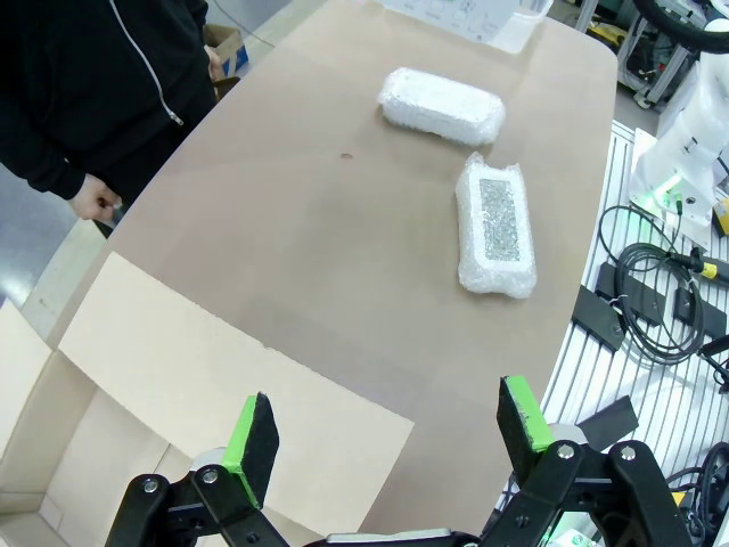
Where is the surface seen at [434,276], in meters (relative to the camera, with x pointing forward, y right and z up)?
(0.494, 0.076, 0.018)

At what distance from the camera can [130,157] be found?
602 millimetres

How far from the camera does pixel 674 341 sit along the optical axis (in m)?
0.616

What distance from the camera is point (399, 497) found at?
0.406 m

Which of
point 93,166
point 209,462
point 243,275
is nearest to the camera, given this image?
point 209,462

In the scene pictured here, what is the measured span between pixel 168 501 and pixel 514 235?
448 mm

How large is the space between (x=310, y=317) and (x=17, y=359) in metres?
0.359

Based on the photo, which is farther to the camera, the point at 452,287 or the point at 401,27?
the point at 401,27

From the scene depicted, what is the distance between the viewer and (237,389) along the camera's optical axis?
32.9 cm

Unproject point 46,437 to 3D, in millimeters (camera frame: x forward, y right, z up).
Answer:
(360, -391, -175)

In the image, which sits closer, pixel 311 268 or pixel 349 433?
pixel 349 433

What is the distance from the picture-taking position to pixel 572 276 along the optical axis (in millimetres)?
507

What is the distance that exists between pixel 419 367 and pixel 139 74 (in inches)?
22.69

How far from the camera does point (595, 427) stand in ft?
1.805

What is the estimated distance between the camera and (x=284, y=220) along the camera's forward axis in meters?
0.509

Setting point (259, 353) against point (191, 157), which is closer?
point (259, 353)

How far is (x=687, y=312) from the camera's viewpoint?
2.064 feet

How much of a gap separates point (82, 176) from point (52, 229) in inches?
53.52

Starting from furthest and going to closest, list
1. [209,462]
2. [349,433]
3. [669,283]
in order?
[669,283] → [349,433] → [209,462]

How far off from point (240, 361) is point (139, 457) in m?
0.229

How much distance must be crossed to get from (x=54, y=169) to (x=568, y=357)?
2.881 feet

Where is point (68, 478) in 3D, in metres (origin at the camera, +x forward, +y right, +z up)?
(0.380, -0.383, -0.236)

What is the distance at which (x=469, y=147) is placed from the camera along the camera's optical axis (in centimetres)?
56.6
